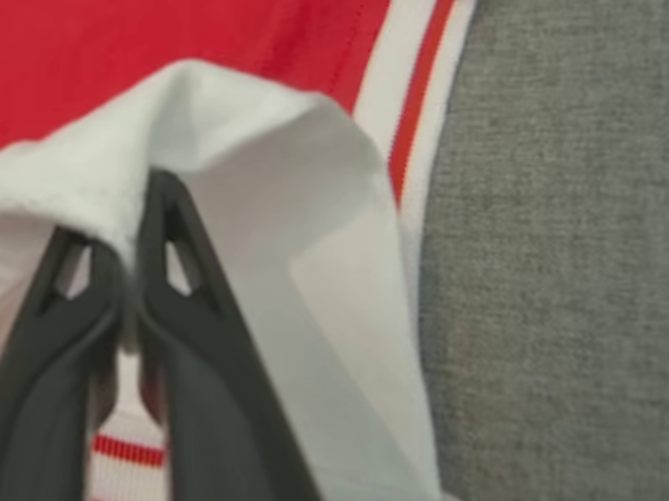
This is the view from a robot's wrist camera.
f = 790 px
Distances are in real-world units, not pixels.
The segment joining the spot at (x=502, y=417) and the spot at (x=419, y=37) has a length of 7 cm.
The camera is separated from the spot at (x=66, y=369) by 7 cm.
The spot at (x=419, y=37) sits 16 cm from the camera.
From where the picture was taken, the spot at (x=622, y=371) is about 14 cm away.
